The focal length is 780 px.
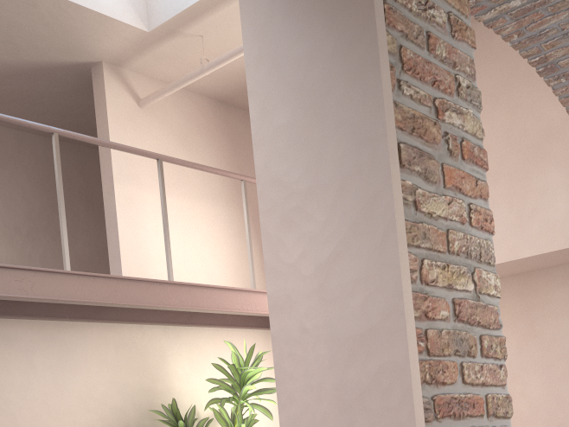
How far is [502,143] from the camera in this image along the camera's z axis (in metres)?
6.62

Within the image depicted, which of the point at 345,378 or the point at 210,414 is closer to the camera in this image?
the point at 345,378

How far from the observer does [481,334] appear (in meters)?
1.84

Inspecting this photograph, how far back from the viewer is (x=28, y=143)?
8.46 metres

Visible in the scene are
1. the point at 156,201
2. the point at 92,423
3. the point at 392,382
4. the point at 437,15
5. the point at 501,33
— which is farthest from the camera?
the point at 156,201

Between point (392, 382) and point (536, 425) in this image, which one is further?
point (536, 425)

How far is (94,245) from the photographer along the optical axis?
28.5ft

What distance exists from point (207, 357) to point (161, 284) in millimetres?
1311

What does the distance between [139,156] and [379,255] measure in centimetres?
573

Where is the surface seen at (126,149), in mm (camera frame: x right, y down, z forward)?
(-1133, -435, 6043)

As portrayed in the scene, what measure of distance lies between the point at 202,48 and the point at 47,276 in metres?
2.66

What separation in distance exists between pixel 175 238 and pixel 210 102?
1.50 metres

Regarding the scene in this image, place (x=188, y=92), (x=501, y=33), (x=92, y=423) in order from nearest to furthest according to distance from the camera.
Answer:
(x=501, y=33), (x=92, y=423), (x=188, y=92)

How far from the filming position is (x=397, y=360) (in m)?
1.60

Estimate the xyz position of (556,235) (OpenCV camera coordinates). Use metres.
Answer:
(2.13, 0.16, 6.16)

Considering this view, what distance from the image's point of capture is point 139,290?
5.77 m

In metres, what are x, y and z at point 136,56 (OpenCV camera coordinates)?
(-1.22, -1.25, 7.14)

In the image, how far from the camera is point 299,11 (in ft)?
6.32

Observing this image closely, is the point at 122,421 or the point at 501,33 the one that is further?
the point at 122,421

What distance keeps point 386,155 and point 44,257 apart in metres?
7.03

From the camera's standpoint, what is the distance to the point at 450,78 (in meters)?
1.98

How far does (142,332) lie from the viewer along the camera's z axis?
656cm

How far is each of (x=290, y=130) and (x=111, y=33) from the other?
5.18m
